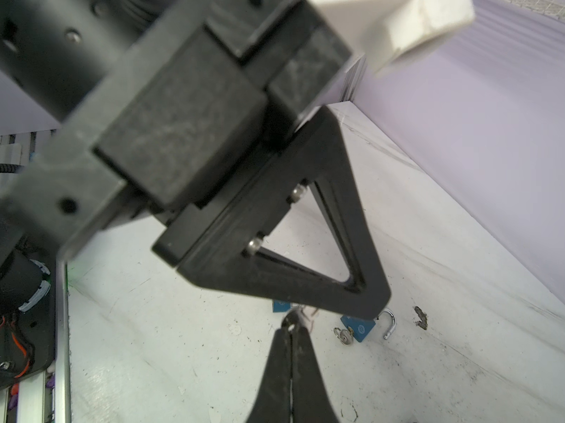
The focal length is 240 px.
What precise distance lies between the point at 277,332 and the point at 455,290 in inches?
17.32

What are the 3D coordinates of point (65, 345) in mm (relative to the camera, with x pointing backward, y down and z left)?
(-286, 146, 250)

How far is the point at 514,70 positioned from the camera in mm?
410

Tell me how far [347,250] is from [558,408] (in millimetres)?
485

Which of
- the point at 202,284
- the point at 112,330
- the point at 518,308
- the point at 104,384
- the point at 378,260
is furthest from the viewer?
the point at 518,308

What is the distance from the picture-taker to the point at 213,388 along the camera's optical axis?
0.283 metres

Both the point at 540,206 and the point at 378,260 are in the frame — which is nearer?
the point at 378,260

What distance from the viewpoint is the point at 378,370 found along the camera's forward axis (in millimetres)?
318

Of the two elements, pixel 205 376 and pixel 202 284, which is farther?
pixel 205 376

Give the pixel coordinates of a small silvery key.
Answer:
(302,314)

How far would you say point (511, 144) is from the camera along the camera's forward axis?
0.441 m

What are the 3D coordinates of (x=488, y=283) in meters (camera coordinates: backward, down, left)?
(-0.419, 0.120, -0.369)

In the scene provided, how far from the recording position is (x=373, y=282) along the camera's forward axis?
3.80 inches

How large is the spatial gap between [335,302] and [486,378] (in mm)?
400

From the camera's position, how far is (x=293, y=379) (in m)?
0.069

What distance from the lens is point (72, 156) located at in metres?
0.042

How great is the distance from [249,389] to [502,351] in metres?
0.376

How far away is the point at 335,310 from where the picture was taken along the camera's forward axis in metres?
0.095
